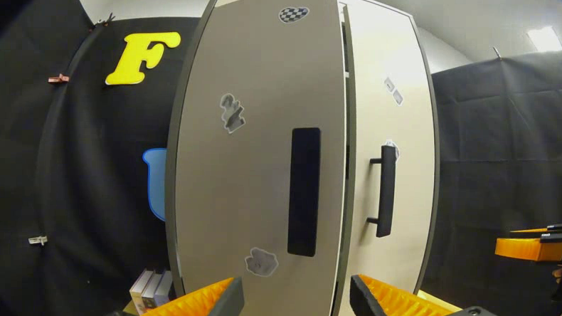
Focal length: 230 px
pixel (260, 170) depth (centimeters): 29.7
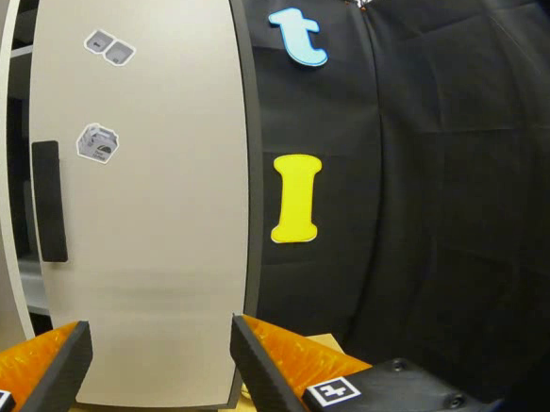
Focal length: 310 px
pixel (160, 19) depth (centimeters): 25.2
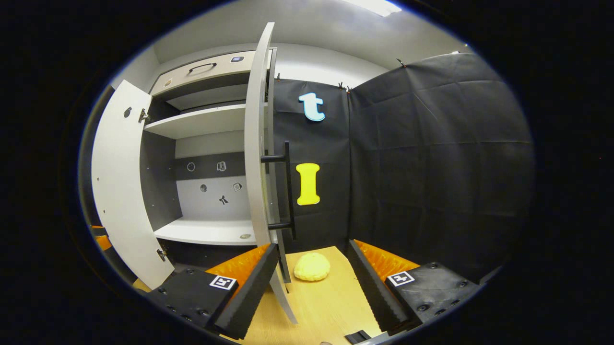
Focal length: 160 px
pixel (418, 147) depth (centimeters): 67.9
